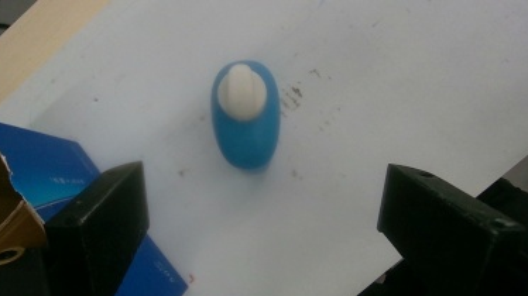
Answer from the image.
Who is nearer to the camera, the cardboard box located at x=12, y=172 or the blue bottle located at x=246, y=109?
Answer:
the blue bottle
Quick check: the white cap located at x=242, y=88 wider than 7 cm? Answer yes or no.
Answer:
no
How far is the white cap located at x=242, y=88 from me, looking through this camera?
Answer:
0.197 m
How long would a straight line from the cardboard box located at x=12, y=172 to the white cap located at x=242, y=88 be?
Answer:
0.204 m
